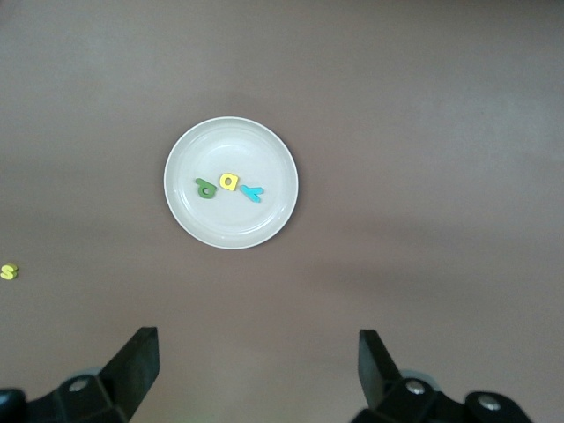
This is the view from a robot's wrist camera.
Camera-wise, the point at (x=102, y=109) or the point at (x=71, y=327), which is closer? The point at (x=102, y=109), by the look of it.
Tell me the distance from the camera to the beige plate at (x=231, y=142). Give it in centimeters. Roughly 51.0 centimetres.
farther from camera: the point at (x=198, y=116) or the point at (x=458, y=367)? The point at (x=458, y=367) is deeper.
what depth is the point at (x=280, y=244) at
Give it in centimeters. Roughly 55.0 centimetres.
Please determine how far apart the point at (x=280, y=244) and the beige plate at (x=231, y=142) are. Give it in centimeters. Straight line: 17.7 centimetres.
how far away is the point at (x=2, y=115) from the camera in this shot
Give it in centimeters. Approximately 50.6 centimetres.
